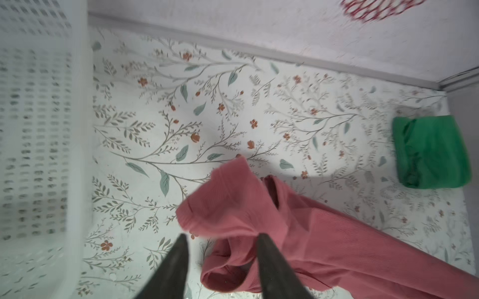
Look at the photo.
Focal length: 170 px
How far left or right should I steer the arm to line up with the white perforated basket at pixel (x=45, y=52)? Left: 271 mm
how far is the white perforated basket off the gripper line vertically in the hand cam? Up: 96 mm
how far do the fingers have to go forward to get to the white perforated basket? 231 mm
